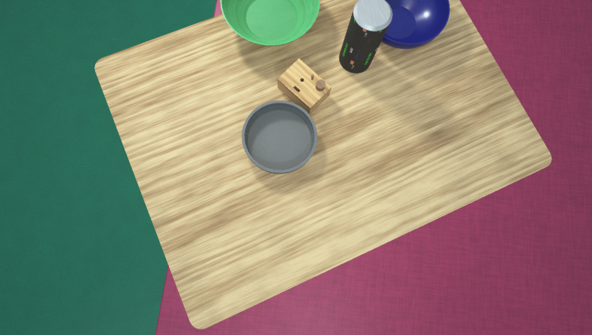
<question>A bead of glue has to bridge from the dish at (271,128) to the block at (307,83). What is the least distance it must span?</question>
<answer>Approximately 0.006 m.</answer>
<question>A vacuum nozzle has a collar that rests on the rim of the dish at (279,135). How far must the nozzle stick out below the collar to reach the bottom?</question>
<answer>Approximately 0.022 m.</answer>
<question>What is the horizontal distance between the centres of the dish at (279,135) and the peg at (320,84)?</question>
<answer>Approximately 0.098 m.</answer>
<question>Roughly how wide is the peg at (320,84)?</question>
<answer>Approximately 0.015 m.</answer>
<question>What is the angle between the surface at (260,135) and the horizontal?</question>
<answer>Approximately 0°.</answer>
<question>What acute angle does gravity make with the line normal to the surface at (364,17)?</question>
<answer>Approximately 1°.</answer>
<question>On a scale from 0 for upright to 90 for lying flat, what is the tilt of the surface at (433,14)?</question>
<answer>Approximately 45°.</answer>
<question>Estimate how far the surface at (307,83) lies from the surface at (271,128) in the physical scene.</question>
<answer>Approximately 0.089 m.</answer>
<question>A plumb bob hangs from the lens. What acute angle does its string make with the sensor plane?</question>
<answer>Approximately 77°.</answer>
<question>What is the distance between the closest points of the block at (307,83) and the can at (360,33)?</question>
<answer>Approximately 0.050 m.</answer>
